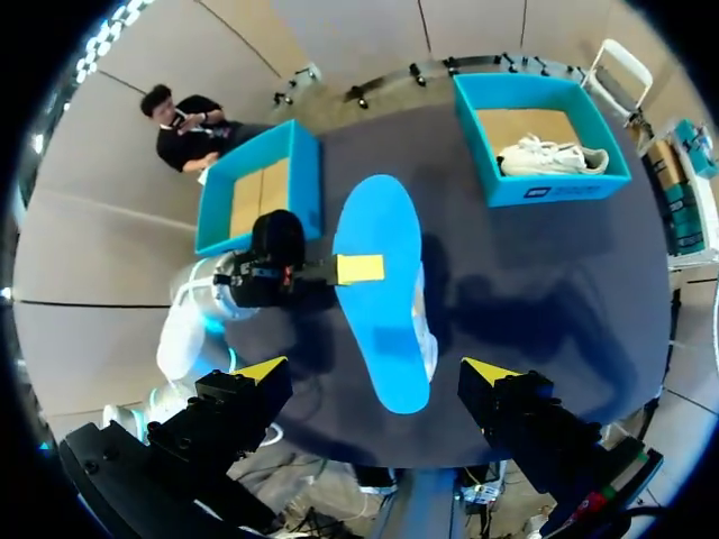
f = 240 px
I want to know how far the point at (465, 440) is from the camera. About 17.6 inches
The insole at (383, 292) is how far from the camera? About 8.4 inches
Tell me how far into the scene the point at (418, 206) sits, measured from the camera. About 20.5 inches
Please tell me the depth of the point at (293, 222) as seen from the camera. About 10.4 inches
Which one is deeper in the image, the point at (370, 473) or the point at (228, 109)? The point at (228, 109)
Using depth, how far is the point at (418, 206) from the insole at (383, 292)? About 14.4 inches
